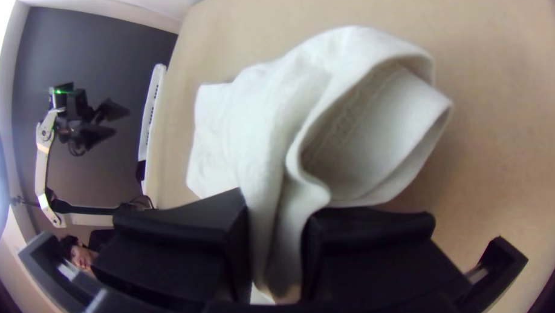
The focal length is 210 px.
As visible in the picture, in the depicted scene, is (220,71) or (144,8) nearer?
(220,71)

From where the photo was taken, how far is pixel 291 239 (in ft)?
0.231

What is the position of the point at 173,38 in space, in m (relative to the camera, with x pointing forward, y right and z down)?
(1.263, -0.807, -0.884)

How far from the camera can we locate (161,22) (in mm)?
923

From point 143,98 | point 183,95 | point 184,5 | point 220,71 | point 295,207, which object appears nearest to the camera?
point 295,207

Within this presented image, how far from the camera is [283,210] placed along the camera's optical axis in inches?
2.88

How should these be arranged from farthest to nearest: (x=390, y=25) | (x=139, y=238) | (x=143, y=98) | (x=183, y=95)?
(x=143, y=98)
(x=183, y=95)
(x=390, y=25)
(x=139, y=238)

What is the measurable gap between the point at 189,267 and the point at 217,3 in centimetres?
48.2

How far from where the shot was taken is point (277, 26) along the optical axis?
21.2 cm

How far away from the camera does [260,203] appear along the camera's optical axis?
0.073m

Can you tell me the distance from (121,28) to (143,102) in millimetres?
615

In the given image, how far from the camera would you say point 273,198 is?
0.074m

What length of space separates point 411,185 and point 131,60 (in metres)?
1.616

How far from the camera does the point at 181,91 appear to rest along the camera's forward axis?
0.436 meters

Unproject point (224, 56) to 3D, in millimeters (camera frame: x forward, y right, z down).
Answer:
(296, -85, -157)

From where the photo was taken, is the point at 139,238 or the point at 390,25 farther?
the point at 390,25

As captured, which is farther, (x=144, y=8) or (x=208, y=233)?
(x=144, y=8)

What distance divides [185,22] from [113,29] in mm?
1069

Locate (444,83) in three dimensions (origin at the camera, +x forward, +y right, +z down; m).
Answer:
(0.098, 0.112, -0.044)

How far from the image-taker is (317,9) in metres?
0.170

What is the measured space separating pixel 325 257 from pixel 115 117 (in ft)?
1.614

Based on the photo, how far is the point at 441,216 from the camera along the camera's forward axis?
0.330 ft

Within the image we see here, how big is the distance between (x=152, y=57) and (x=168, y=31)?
9.66 inches
